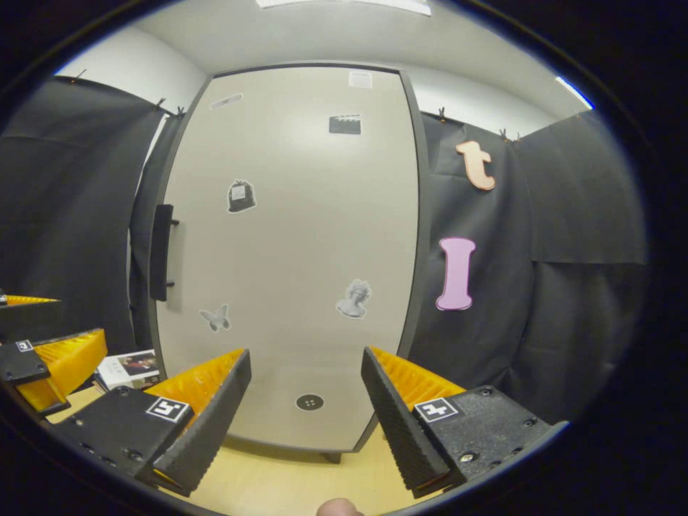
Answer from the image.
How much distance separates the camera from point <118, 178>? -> ~54.1 cm.
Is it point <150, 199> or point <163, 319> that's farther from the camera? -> Point <150, 199>.
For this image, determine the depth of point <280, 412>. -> ~24.0 cm.
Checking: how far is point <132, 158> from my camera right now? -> ~58.6 cm.
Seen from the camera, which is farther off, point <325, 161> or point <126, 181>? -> Point <126, 181>.
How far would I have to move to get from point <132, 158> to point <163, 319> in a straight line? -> ~96.2 cm.
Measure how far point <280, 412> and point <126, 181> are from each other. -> ~109.4 cm.
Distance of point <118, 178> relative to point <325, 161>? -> ~97.5 cm.
